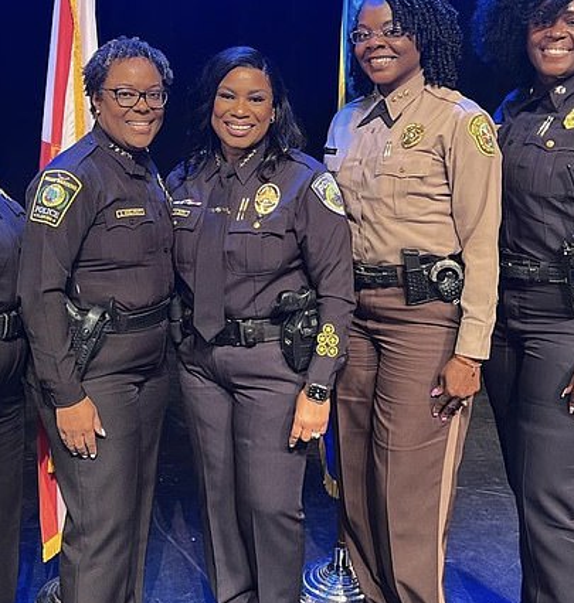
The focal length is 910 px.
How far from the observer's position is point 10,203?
2248 mm

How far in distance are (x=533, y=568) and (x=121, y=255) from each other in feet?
4.20

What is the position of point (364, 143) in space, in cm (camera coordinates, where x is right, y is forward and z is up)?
(20, 233, 40)

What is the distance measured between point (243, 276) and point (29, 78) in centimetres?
434

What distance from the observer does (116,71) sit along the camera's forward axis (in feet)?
6.69

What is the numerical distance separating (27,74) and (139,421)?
4430 mm

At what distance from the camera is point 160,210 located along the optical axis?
6.98ft

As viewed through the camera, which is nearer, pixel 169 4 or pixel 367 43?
pixel 367 43

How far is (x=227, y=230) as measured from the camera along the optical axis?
7.04ft

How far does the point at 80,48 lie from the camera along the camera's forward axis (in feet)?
9.18

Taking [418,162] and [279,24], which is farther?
[279,24]

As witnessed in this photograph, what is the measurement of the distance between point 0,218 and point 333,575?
4.95ft

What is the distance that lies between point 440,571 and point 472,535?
1013mm

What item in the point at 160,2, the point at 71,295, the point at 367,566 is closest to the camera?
the point at 71,295

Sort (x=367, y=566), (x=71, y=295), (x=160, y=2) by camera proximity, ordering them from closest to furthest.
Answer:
1. (x=71, y=295)
2. (x=367, y=566)
3. (x=160, y=2)

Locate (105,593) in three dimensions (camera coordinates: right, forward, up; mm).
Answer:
(-416, 2062, -671)

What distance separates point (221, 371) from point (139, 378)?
0.20m

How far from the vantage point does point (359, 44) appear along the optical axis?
2335mm

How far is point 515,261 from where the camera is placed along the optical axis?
2.24m

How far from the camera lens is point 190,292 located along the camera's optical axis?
2203 mm

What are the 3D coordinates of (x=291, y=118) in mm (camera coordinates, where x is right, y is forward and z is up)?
(10, 2268, 457)

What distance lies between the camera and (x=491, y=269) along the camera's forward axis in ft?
7.17

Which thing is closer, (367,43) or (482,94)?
(367,43)
